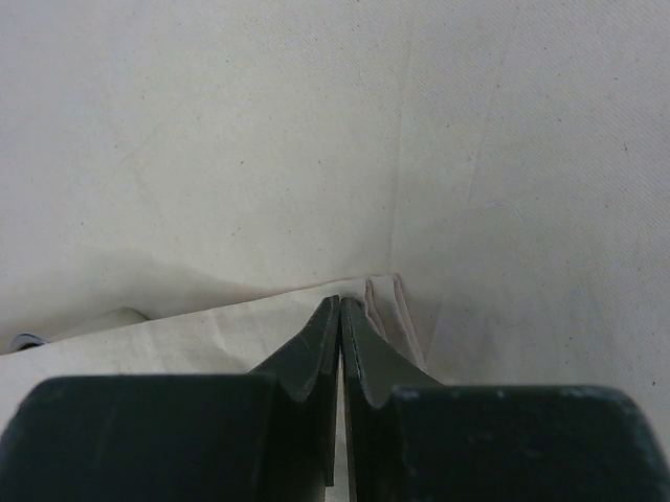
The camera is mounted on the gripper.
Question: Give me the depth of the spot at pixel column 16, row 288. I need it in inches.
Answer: 9.9 inches

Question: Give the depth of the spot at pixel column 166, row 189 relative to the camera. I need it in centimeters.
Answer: 17.0 centimeters

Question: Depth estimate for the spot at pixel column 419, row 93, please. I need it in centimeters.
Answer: 11.7 centimeters

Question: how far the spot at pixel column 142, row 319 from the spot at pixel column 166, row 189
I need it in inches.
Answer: 2.7 inches

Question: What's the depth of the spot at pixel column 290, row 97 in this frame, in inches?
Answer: 5.3 inches

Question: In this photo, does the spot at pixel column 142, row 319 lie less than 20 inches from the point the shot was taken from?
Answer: yes

